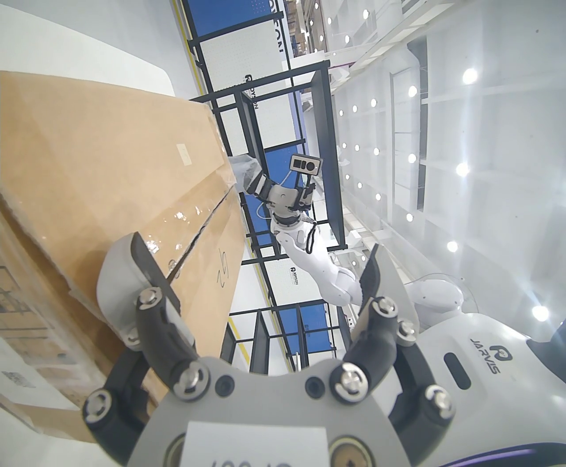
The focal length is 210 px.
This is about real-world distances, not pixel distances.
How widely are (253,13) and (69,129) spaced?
10.177 ft

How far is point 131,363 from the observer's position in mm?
76

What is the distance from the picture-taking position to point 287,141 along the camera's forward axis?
2.789 metres

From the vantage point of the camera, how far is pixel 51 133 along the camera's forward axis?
3.12 inches

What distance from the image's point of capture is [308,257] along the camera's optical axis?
0.531 metres

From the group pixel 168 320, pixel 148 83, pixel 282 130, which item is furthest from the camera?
pixel 282 130

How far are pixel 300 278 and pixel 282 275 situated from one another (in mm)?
318

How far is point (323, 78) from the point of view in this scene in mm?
765

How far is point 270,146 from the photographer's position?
2.841 meters

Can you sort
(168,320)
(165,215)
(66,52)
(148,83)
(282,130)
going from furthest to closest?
(282,130)
(148,83)
(66,52)
(165,215)
(168,320)

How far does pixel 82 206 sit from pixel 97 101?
0.063m

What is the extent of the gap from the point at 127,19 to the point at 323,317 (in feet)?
13.883

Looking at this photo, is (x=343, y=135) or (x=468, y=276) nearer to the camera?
(x=468, y=276)

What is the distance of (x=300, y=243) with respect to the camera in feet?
1.676

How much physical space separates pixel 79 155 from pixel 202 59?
311.1 centimetres

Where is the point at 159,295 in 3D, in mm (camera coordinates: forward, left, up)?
(82, 43, -22)

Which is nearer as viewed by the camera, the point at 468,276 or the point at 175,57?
the point at 175,57

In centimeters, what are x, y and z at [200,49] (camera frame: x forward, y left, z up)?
(230.6, 79.4, 215.0)

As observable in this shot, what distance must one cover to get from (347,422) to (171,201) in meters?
0.168

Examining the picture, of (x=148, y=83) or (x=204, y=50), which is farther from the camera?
(x=204, y=50)

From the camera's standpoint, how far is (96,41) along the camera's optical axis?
0.303m

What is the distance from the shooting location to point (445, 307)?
1.598 feet

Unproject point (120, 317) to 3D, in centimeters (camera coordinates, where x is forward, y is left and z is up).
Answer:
(8.1, 5.9, -3.1)
